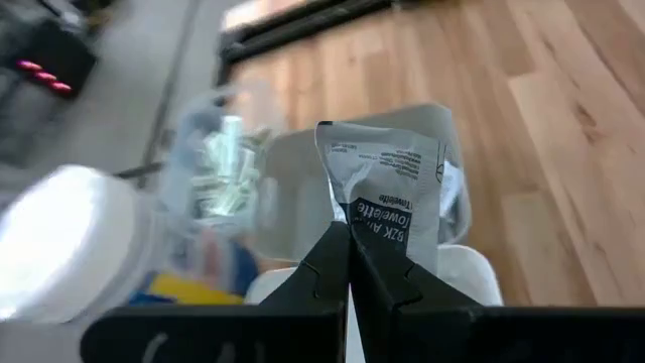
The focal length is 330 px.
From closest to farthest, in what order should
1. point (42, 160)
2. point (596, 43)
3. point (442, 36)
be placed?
point (596, 43) → point (442, 36) → point (42, 160)

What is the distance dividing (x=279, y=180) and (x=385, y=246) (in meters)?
0.292

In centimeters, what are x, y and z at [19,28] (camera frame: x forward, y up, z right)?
(255.4, 122.5, -240.3)

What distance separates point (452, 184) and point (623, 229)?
14.1cm

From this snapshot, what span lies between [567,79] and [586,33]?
6.6cm

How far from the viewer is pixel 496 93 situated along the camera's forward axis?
0.369 meters

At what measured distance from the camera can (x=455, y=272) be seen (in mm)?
234

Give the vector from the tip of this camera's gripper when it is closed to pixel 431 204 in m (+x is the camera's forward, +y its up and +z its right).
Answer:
(0.000, 0.012, 0.026)

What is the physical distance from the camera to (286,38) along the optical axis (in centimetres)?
55.4

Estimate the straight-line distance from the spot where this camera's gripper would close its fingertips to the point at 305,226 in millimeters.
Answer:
273

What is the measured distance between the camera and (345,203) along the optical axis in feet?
0.336

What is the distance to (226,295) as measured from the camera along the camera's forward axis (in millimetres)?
299

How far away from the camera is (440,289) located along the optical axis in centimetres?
6.3

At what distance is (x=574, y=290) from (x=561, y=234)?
4.8cm

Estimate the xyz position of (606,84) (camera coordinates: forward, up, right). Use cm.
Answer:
(32.6, 10.1, 28.5)

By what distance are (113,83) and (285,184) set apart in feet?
9.735

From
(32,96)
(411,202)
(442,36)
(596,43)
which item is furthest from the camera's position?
(32,96)

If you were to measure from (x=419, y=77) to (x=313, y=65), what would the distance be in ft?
0.568

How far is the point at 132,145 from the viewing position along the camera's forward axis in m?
2.134

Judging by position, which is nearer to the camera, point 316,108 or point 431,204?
point 431,204

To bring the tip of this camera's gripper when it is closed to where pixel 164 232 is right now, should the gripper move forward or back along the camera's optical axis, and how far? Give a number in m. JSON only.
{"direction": "forward", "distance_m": 0.134}

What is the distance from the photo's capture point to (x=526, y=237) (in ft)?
0.959

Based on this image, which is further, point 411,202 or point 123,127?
point 123,127

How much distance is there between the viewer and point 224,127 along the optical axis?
40.8cm

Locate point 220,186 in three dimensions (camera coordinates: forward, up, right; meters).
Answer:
(0.415, -0.002, -0.133)

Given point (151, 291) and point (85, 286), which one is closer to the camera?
point (85, 286)

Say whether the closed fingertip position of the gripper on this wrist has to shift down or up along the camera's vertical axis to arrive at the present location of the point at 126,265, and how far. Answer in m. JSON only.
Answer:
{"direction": "down", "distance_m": 0.035}
